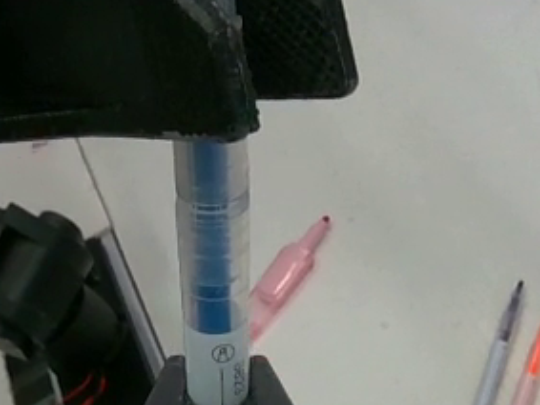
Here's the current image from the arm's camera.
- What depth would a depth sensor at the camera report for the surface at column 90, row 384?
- Along the camera's viewing axis, the surface at column 90, row 384 is 53.8 cm out.
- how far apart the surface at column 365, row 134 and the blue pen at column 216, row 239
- Straight-line distance, the surface at column 365, row 134 to the blue pen at column 216, row 239: 50.4 cm.
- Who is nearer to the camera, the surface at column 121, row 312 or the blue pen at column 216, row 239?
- Comparing how far the surface at column 121, row 312 and the blue pen at column 216, row 239 are from the camera, the nearer is the blue pen at column 216, row 239.
